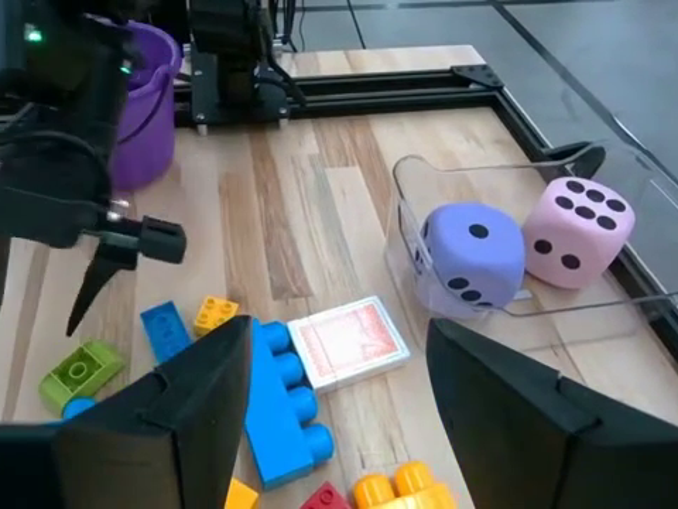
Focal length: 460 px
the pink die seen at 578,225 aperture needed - 0.083 m
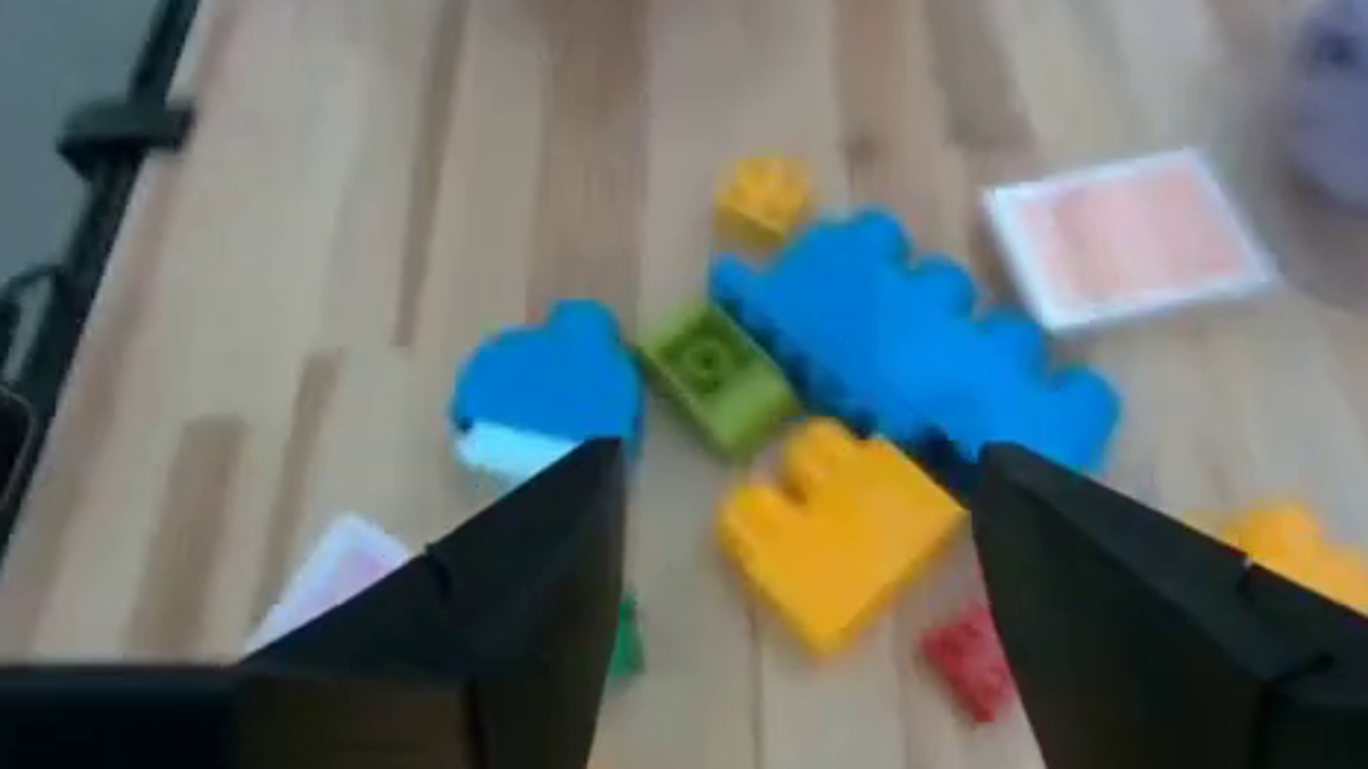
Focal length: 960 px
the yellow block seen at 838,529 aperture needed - 0.066 m
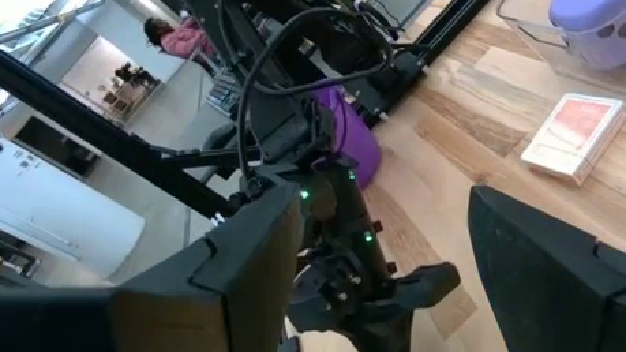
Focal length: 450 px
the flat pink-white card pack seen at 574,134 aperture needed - 0.069 m
